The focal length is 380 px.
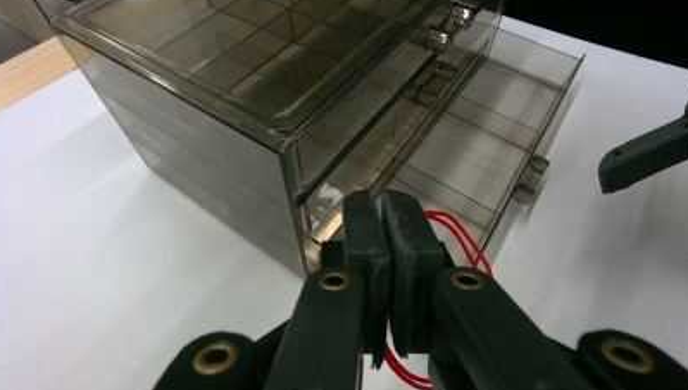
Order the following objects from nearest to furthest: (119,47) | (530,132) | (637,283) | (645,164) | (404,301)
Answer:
(404,301)
(119,47)
(645,164)
(637,283)
(530,132)

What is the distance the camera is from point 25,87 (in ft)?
1.098

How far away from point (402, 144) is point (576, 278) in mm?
127

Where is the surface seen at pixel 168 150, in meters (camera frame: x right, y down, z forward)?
(-0.088, -0.022, 0.187)

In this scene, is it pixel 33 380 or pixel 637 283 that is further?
pixel 637 283

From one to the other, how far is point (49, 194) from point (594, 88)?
0.394 meters

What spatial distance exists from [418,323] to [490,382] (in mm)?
28

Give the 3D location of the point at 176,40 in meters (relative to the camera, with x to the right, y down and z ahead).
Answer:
(-0.084, -0.077, 0.187)

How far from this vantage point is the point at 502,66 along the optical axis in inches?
11.76

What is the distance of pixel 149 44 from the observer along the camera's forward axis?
0.175 meters

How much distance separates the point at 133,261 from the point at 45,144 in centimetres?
12.7

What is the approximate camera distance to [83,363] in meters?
0.179

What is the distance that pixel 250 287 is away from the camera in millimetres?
200

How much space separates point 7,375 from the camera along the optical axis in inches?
6.96

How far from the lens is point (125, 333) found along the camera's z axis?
187 millimetres

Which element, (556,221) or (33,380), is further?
(556,221)

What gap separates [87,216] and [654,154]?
303 millimetres

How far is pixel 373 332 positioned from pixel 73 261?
20.6 cm

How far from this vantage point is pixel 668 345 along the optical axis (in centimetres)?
18.1

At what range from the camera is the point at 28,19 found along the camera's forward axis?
4.685ft

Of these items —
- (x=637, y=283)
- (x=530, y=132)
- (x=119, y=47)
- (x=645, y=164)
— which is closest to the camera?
(x=119, y=47)

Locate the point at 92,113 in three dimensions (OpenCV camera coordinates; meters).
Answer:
(-0.189, -0.061, 0.280)

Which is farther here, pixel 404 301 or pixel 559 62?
pixel 559 62
